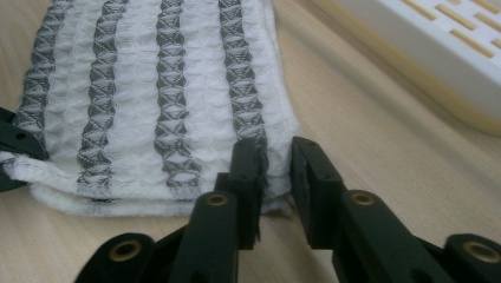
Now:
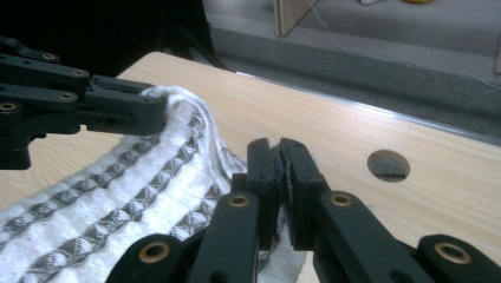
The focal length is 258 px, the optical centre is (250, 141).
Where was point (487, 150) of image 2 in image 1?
out of view
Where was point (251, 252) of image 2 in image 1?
on the gripper
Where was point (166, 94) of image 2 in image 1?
moved
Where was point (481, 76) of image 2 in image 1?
out of view
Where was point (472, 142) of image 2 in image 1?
out of view
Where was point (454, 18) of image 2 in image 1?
out of view
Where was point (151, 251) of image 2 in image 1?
on the gripper
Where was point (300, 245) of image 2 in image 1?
on the gripper
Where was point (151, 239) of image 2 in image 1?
on the gripper
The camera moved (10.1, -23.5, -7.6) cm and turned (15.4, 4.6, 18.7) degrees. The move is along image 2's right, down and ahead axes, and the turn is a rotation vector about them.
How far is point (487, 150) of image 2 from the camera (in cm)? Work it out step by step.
In image 1: out of view, so can't triangulate
Estimated depth ~ 31.3 cm
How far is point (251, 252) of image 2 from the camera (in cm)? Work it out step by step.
In image 1: it moves with the camera, so can't triangulate
Estimated depth ~ 5.3 cm
